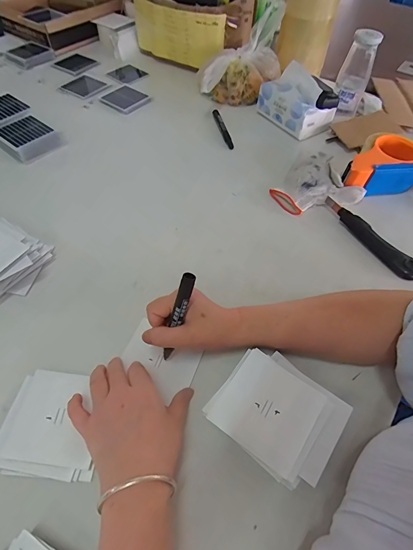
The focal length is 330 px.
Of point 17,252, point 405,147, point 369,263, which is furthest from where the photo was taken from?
point 405,147

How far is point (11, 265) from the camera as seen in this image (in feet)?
1.38

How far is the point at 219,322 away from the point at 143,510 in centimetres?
18.0

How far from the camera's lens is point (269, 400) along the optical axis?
0.34 metres

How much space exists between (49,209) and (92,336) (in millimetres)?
394

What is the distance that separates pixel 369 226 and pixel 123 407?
17.36 inches

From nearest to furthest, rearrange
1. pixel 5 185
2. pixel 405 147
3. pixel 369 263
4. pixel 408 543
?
pixel 408 543, pixel 369 263, pixel 405 147, pixel 5 185

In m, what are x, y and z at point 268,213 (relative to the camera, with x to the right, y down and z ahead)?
(0.106, -0.106, 0.562)

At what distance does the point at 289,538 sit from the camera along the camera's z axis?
30.4 cm

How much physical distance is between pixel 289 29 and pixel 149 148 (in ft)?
1.32

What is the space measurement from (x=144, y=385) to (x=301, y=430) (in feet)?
0.52

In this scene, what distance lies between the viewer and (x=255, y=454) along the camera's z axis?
0.31 m

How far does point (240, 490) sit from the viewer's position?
1.055 ft

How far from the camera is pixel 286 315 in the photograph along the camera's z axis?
1.235ft

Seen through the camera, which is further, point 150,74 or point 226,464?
point 150,74

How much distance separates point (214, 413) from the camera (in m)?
0.33

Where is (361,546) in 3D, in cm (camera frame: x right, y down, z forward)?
(10.8, 18.9, 22.8)

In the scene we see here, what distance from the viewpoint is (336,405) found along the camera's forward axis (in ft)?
1.13

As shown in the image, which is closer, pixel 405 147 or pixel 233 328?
pixel 233 328

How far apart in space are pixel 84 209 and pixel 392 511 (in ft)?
2.30

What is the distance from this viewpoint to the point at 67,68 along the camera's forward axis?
804 mm

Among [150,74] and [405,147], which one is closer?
[405,147]

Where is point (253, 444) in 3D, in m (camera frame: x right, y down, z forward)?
(0.045, 0.161, 0.312)
